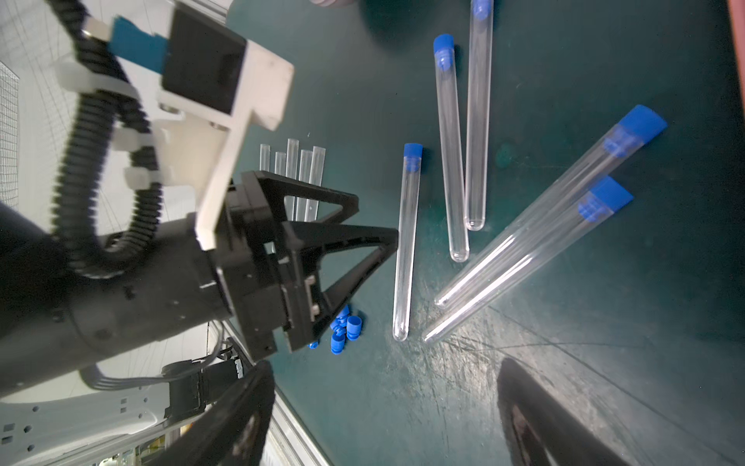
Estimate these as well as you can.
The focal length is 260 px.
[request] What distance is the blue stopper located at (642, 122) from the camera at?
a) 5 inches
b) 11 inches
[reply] a)
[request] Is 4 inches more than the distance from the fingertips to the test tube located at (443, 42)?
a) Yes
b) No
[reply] b)
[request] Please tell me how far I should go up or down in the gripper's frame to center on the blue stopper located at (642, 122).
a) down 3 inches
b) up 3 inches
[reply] b)
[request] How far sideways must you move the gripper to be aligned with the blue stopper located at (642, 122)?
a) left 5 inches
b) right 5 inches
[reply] b)
